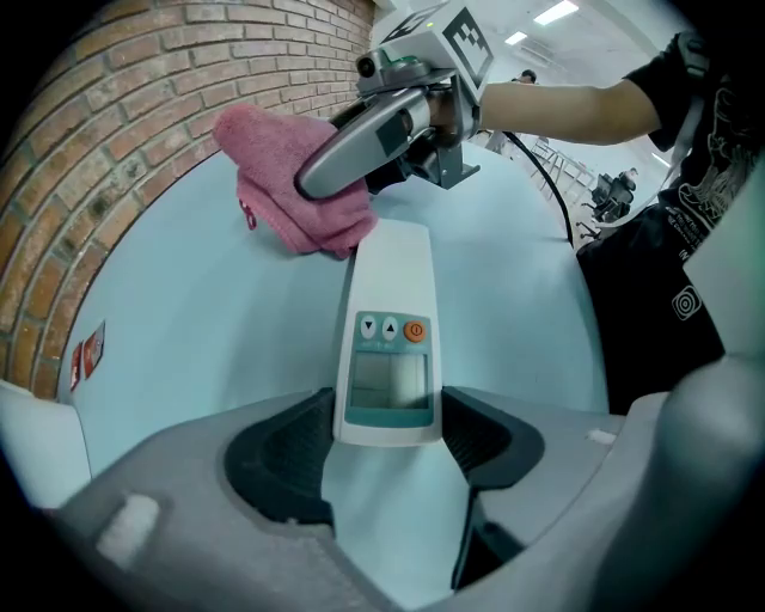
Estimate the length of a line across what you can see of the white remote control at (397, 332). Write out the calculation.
True size ≈ 5.3 cm
Opposite edges: (343, 332), (438, 332)
Size in pixels = 438 - 343 = 95 px
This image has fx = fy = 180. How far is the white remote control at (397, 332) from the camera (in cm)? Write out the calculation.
Distance from the camera = focal length × true size / size in pixels = 180 × 5.3 / 95 = 10.0 cm
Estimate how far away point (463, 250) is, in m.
0.16
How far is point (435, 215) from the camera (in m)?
0.18
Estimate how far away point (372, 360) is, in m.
0.09
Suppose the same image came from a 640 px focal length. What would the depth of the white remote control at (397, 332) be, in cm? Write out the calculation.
Distance from the camera = focal length × true size / size in pixels = 640 × 5.3 / 95 = 35.7 cm
